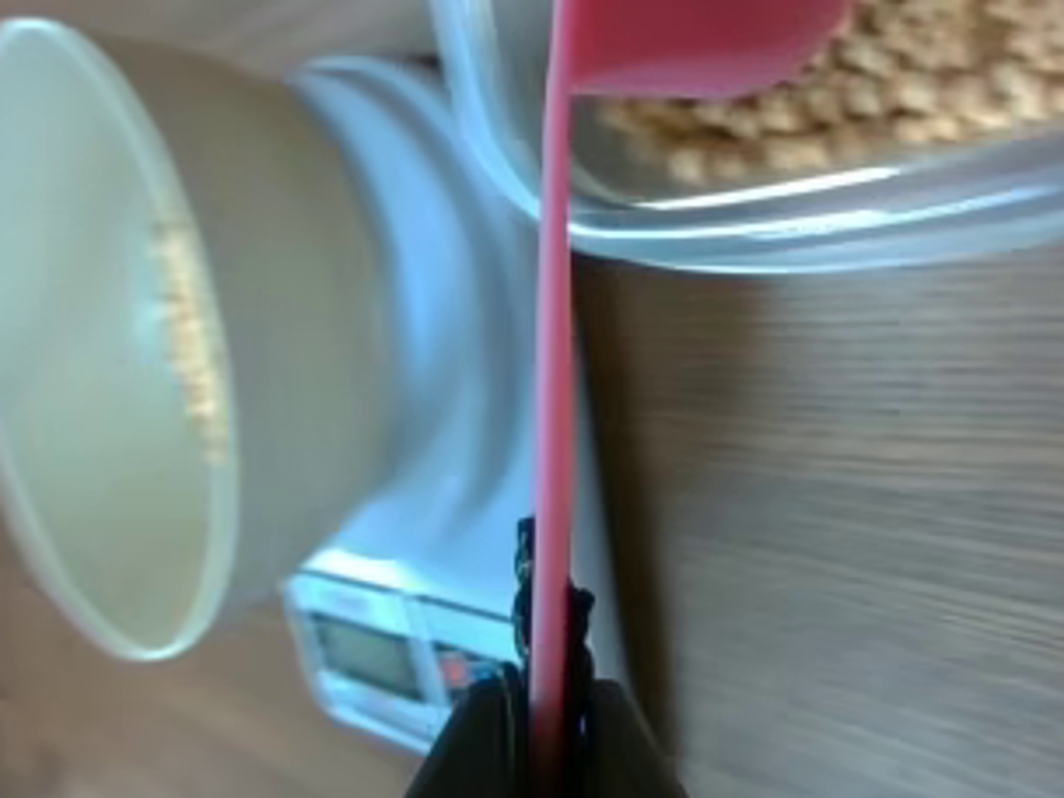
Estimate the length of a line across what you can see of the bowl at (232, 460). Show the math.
Physical size: about 13.2 cm
Edges: (118, 40), (223, 615)
Size in pixels = sqrt((223 - 118)^2 + (615 - 40)^2) = 585 px
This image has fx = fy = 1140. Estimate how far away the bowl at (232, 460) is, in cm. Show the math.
Depth = focal length * physical size / size in pixels = 1140 * 13.2 / 585 = 25.7 cm
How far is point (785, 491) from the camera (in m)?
0.263
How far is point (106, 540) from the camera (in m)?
0.343
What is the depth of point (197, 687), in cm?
53.6
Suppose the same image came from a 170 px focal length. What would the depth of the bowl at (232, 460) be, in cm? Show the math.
Depth = focal length * physical size / size in pixels = 170 * 13.2 / 585 = 3.8 cm
